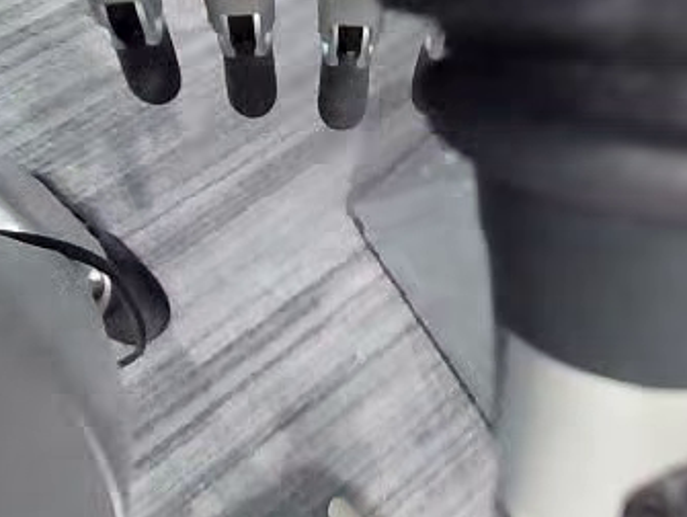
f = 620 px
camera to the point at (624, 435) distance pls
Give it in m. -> Its depth is about 0.099 m.
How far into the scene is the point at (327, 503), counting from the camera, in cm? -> 61.5 cm from the camera.
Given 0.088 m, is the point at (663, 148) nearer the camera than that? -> yes
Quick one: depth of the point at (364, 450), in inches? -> Estimated at 24.8 in.
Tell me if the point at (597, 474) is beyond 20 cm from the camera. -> no
